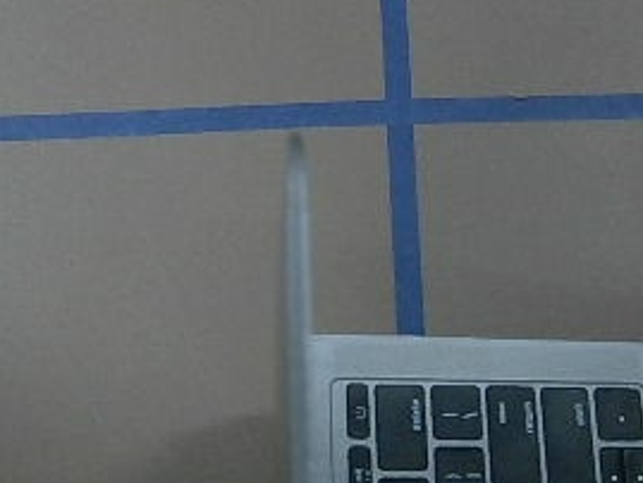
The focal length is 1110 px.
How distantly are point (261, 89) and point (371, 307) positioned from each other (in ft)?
0.301

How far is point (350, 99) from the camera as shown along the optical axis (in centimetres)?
41.8

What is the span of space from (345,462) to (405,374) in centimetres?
3.7

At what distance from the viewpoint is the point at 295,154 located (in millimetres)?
412

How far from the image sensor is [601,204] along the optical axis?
1.356 feet

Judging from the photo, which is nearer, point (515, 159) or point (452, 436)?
point (452, 436)

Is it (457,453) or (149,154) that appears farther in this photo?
(149,154)

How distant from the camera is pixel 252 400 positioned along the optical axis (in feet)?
1.282

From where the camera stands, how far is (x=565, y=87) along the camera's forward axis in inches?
16.64

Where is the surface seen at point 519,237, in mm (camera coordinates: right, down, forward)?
(71, -1, 409)

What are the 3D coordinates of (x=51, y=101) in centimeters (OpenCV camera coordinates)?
(-10.2, -5.3, 41.3)

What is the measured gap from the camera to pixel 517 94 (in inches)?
16.58

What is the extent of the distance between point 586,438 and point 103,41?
227mm

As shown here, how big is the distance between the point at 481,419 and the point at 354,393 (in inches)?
1.73

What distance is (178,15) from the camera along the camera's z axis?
423mm

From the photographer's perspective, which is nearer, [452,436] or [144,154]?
[452,436]

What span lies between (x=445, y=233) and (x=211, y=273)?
0.086m

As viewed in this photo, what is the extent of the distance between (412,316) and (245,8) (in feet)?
0.439

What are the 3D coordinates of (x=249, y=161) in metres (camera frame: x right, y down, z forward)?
(-0.027, -0.030, 0.411)

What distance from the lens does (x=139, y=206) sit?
1.329ft

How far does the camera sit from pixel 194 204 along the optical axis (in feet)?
1.333
